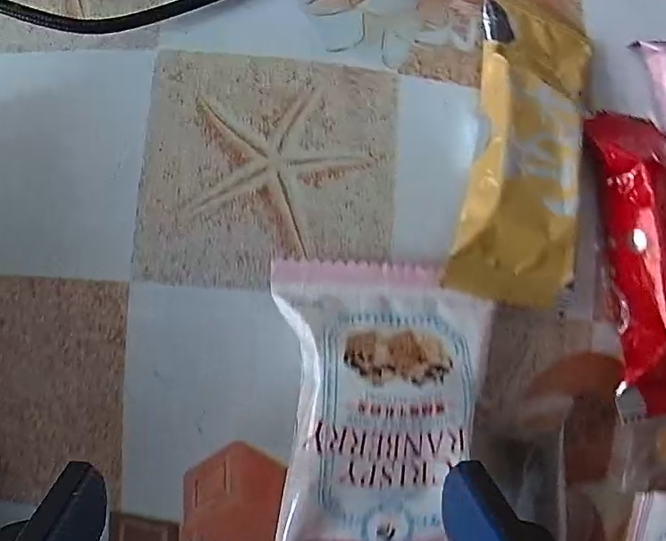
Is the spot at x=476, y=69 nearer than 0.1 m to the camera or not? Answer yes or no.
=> no
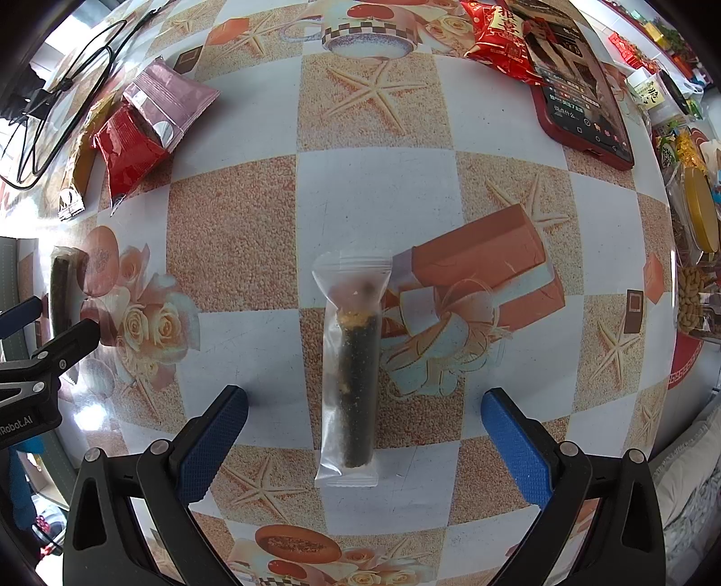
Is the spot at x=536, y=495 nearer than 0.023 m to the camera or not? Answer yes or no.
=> no
